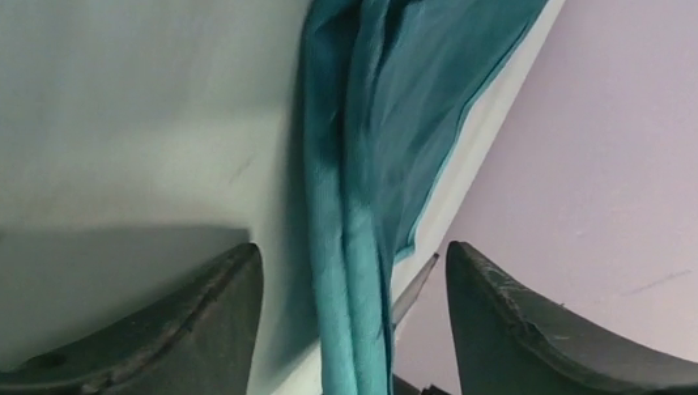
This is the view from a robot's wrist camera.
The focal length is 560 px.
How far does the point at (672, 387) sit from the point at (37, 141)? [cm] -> 7.2 cm.
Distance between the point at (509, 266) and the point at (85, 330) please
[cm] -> 79.0 cm.
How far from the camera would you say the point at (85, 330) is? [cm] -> 10.1 cm.
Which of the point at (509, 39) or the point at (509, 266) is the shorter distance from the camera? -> The point at (509, 39).
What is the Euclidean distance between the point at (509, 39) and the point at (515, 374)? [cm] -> 24.0 cm.
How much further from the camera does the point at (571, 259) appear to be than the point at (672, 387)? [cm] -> 75.3 cm.
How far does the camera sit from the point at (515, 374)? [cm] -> 8.0 cm.
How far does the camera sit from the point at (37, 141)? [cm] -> 7.0 cm.
